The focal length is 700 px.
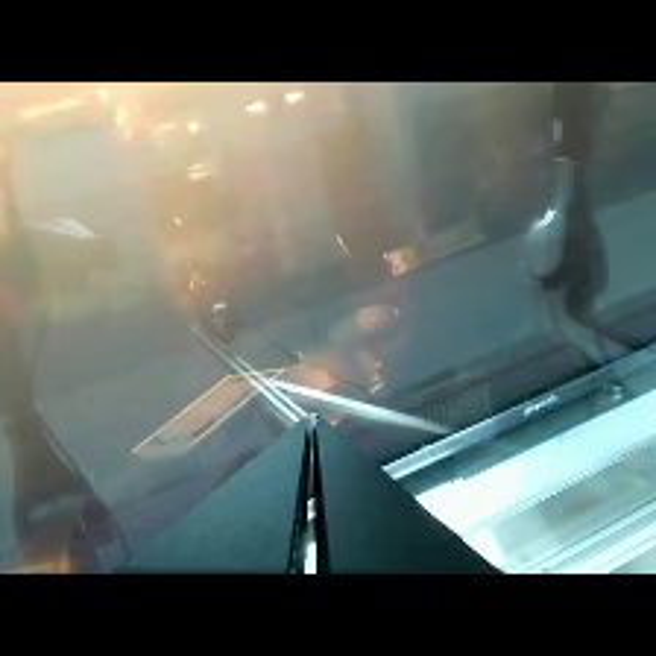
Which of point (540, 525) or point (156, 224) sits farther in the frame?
point (540, 525)

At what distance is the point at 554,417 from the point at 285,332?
0.211 meters

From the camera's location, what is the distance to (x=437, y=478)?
0.451 metres

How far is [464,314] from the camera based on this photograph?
1.429 feet

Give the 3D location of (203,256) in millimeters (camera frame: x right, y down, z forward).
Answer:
(-52, -43, 360)

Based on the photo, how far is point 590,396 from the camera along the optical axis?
0.490m

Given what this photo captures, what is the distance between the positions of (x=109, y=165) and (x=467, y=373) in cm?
25.0

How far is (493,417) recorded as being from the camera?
46.6 cm

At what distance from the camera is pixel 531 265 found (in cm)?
44.7

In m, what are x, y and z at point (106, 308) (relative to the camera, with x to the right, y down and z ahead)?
(-0.098, -0.015, 0.348)

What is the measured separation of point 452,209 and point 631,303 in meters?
0.168

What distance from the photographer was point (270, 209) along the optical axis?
36.8 centimetres

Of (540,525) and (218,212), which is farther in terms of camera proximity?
(540,525)

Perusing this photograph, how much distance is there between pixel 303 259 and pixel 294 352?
0.173 feet

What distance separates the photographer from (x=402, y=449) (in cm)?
44.2

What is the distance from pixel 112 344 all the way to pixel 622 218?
0.338m

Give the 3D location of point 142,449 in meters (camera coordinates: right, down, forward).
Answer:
(-0.087, 0.058, 0.373)

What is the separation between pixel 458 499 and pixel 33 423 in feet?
0.868

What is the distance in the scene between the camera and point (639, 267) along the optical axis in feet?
1.588

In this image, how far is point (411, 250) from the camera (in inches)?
16.07
